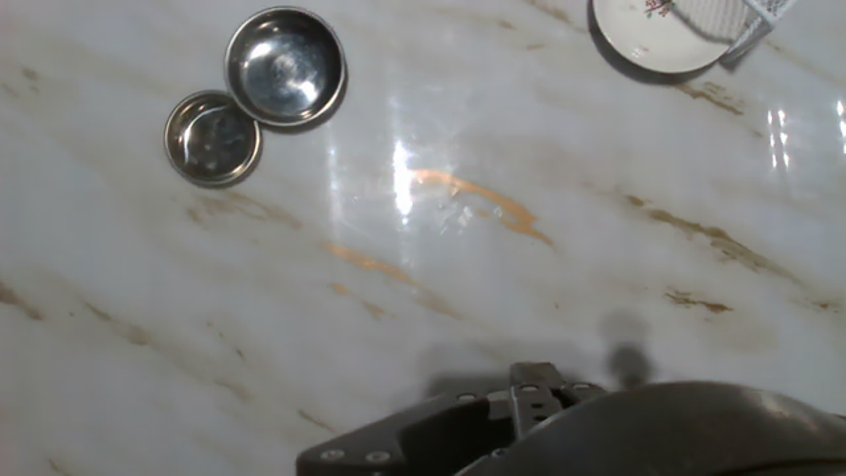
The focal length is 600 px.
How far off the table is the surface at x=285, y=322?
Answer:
roughly 0.000 m
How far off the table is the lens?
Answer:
roughly 0.399 m
